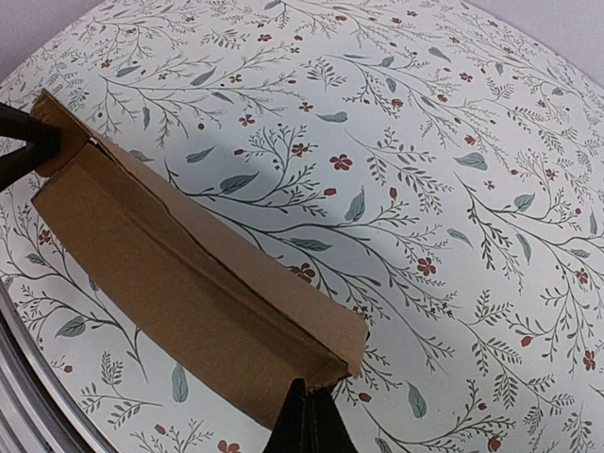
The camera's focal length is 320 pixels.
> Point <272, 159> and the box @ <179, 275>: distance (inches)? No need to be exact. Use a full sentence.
The straight-line distance between point <272, 159> and the box @ <179, 275> is 6 inches.
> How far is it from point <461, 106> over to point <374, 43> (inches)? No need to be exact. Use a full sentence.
A string stretched from point <461, 106> to point <374, 43> would measure 5 inches.
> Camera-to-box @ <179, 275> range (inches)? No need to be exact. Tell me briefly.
The box @ <179, 275> appears at a camera distance of 5 inches.
